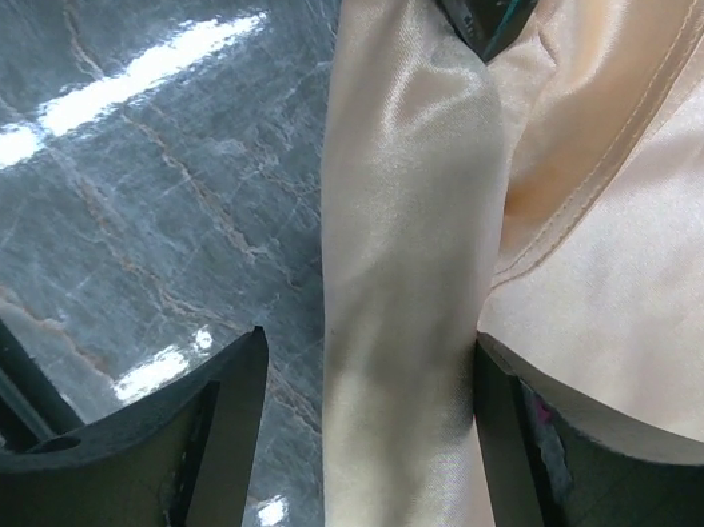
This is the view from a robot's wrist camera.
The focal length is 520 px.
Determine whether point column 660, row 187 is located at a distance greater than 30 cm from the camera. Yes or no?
no
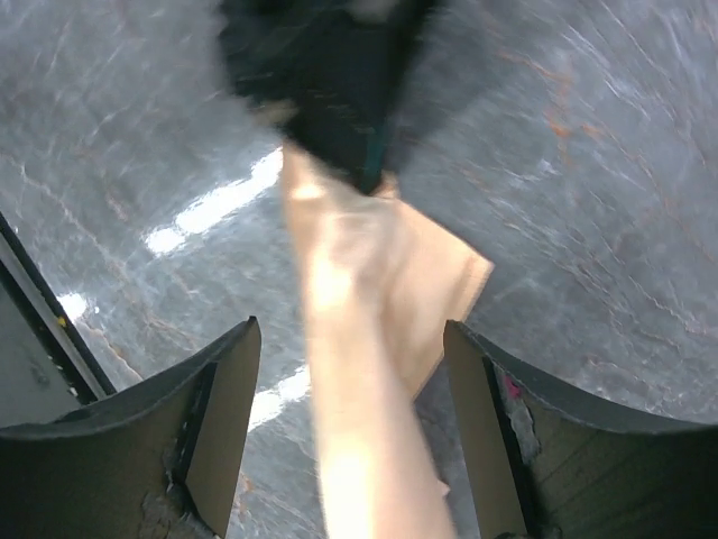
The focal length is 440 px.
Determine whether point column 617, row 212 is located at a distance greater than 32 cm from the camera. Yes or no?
no
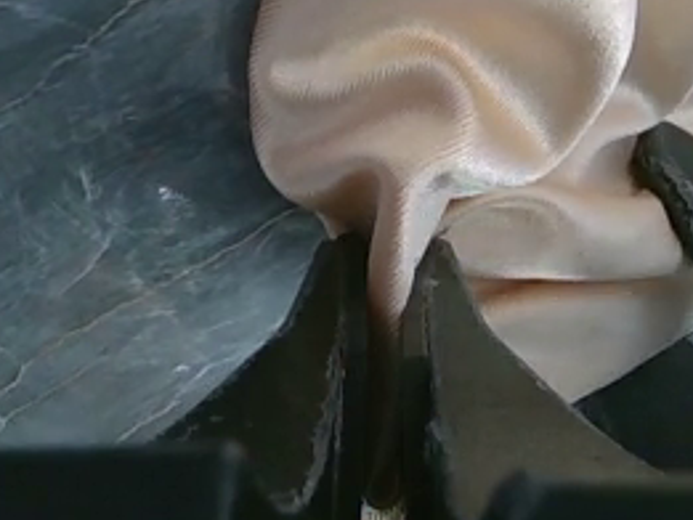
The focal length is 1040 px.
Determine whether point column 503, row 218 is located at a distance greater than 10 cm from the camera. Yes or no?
yes
